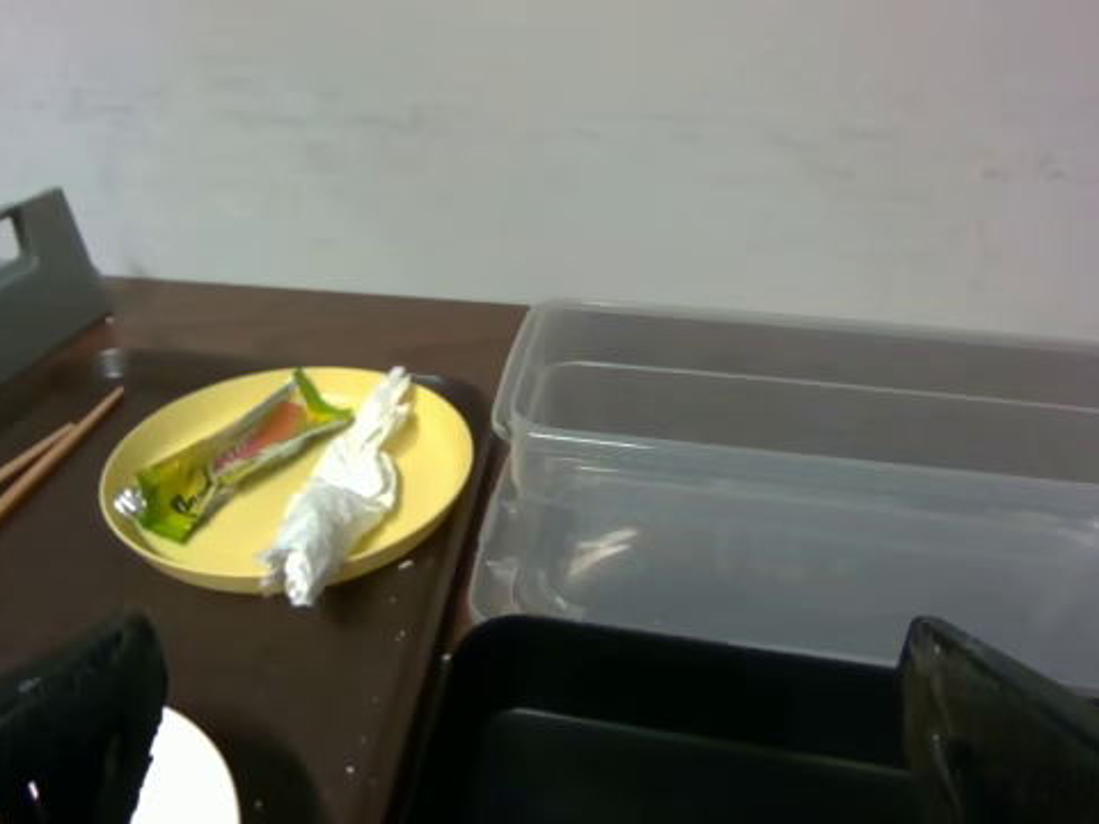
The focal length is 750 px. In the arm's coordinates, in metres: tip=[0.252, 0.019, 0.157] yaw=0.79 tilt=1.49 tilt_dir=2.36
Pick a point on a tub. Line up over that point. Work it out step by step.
Tub: pixel (848, 481)
Spot straight below the gripper: below the image
Error right in the image ~ 0.148 m
Error up in the image ~ 0.216 m
Image right, in the arm's axes = (cos(yaw), sin(yaw)) = (cos(0.79), sin(0.79)) = (0.704, 0.710)
Image up, in the arm's axes = (-sin(yaw), cos(yaw)) = (-0.710, 0.704)
Move = error right * image right + error up * image up = 0.148 * (0.704, 0.710) + 0.216 * (-0.710, 0.704) = (-0.049, 0.257) m
New position = tip + move = (0.252, 0.019) + (-0.049, 0.257) = (0.203, 0.276) m
Length of the move = sqrt((-0.049)**2 + 0.257**2) = 0.262 m
Lined up to begin with (within 0.02 m)? 0.262 >= 0.02, so no
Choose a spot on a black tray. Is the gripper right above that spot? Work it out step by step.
Black tray: pixel (756, 710)
Spot straight below the gripper: below the image
Error right in the image ~ 0.081 m
Error up in the image ~ 0.110 m
Image right, in the arm's axes = (cos(yaw), sin(yaw)) = (cos(0.79), sin(0.79)) = (0.704, 0.710)
Image up, in the arm's axes = (-sin(yaw), cos(yaw)) = (-0.710, 0.704)
Move = error right * image right + error up * image up = 0.081 * (0.704, 0.710) + 0.110 * (-0.710, 0.704) = (-0.021, 0.135) m
New position = tip + move = (0.252, 0.019) + (-0.021, 0.135) = (0.231, 0.154) m
Length of the move = sqrt((-0.021)**2 + 0.135**2) = 0.137 m
Lined up (within 0.02 m)? 0.137 >= 0.02, so no
